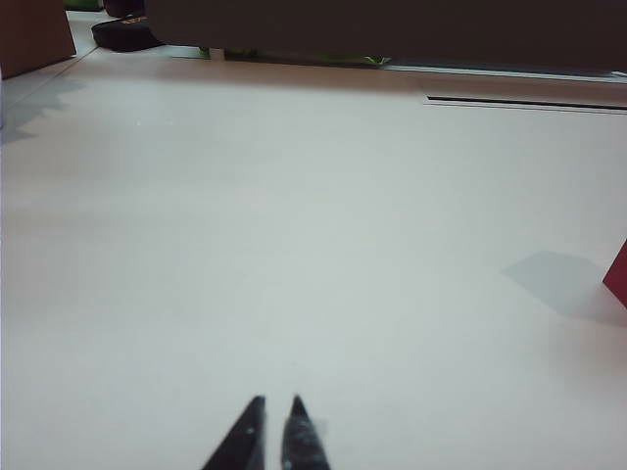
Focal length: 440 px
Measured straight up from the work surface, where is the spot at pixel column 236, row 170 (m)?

Its height is 0.000 metres.

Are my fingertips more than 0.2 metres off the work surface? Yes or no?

No

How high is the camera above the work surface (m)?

It's 0.214 metres up.

